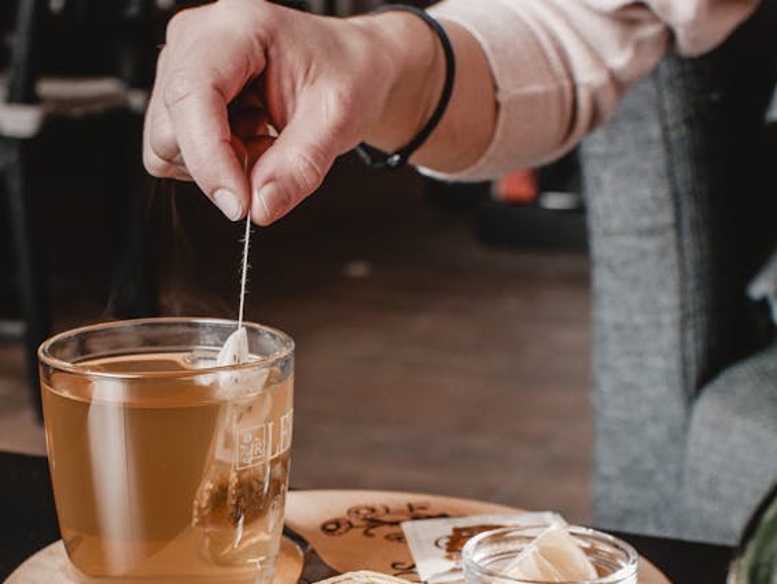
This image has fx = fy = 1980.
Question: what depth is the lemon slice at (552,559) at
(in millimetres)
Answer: Around 689mm

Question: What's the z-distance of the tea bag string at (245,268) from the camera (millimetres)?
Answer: Around 688mm

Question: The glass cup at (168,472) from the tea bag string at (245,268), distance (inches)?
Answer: Around 3.1in

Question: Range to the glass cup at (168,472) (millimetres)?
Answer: Around 658mm

